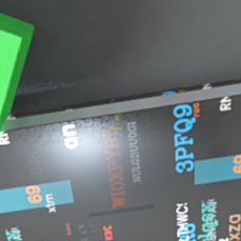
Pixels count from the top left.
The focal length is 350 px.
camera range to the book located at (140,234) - 13.1 centimetres
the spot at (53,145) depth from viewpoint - 11.5 centimetres
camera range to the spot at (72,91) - 12.8 centimetres
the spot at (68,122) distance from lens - 11.3 centimetres
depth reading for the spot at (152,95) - 13.1 centimetres
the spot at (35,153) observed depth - 11.5 centimetres
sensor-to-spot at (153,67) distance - 12.9 centimetres
